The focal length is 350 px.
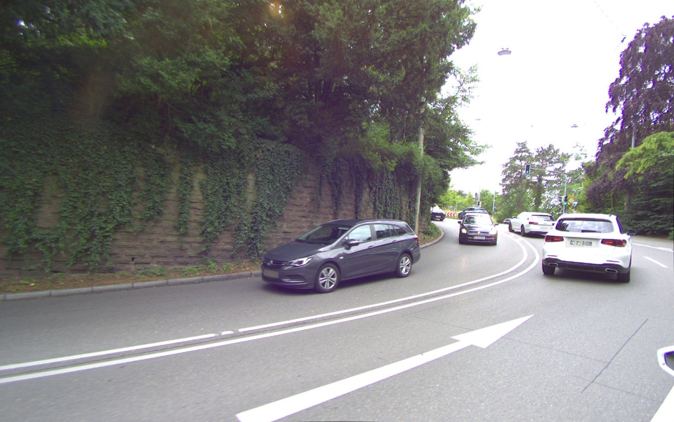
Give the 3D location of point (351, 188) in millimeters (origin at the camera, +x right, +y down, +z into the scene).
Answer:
(442, -912, 12968)

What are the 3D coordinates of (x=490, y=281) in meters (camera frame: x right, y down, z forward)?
(3.57, 1.54, 8.18)

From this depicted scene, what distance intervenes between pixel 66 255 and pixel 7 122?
3017 millimetres

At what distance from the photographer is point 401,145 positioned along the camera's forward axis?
15052 millimetres

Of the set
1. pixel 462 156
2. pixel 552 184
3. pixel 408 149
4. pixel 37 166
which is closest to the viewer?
pixel 37 166

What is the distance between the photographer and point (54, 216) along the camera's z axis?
7747 millimetres

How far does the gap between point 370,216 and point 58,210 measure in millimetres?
9712

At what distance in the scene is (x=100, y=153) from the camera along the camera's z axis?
8170 millimetres

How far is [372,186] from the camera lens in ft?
45.4

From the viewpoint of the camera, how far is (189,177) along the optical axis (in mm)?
9103

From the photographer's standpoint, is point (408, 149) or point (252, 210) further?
point (408, 149)

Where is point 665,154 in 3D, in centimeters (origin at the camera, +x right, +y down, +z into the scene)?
(2092, -366, 2218)

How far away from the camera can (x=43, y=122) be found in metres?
7.72

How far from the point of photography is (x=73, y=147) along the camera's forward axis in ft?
26.0

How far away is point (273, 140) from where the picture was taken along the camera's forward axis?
34.8 feet

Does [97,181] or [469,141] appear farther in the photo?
[469,141]

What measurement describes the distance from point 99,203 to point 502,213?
80.2 m

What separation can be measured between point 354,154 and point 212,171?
17.7 feet

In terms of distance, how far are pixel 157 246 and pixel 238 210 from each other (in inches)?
88.4

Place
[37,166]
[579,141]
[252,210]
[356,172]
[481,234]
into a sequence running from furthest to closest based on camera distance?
1. [579,141]
2. [481,234]
3. [356,172]
4. [252,210]
5. [37,166]

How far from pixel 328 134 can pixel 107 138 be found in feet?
23.1

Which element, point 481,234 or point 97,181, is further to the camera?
point 481,234

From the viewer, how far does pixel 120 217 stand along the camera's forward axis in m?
8.25
